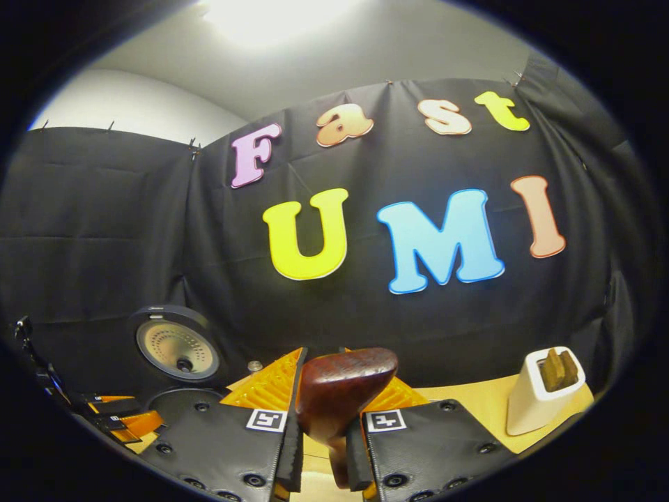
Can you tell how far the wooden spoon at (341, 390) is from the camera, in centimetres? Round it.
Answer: Roughly 5 centimetres
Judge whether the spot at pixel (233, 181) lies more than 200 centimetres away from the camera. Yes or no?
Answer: No
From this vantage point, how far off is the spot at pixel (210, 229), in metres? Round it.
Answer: Roughly 0.89 metres
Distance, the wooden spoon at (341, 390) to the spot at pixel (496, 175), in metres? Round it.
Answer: Roughly 0.82 metres
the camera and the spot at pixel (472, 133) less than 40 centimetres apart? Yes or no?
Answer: No
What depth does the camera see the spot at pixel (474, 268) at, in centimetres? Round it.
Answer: Roughly 56 centimetres
